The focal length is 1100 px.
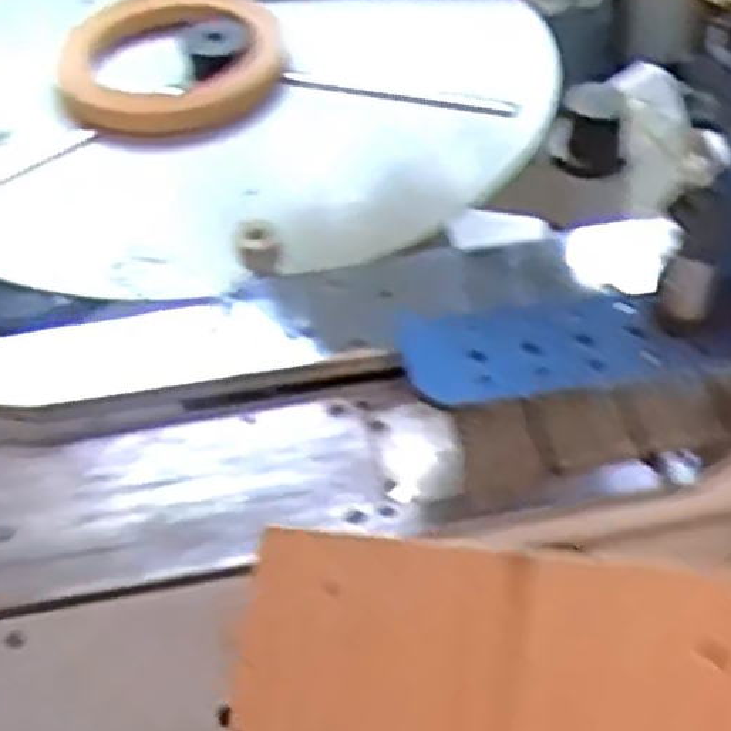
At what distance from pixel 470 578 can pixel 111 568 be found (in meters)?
0.344

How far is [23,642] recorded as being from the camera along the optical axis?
159.0cm

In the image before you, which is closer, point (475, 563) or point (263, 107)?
point (475, 563)

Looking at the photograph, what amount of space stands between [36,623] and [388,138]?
3.000ft

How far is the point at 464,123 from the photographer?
109.4 cm

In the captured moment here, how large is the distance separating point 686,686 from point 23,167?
85.8cm

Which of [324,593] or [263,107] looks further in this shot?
[263,107]

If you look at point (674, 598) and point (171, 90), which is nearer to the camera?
point (674, 598)

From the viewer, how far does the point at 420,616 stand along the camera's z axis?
428 mm

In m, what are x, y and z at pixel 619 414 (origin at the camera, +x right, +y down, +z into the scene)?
(0.171, 0.033, 0.729)

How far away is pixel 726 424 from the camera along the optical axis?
0.731 metres

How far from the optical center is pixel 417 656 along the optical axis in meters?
0.430

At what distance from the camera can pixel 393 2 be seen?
1195 millimetres

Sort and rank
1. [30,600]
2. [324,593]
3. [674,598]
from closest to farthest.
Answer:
1. [674,598]
2. [324,593]
3. [30,600]

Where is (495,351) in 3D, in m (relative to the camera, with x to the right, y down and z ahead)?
(0.084, -0.009, 0.699)

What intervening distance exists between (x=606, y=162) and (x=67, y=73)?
508 mm

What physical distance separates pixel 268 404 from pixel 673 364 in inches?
10.87

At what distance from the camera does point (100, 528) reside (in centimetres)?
70.8

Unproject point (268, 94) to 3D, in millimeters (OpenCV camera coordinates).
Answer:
(-94, -267, 1100)

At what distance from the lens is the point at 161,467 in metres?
0.737

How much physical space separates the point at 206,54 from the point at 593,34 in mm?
1135

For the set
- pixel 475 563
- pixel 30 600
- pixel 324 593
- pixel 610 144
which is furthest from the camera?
pixel 610 144

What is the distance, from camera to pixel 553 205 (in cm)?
105.8
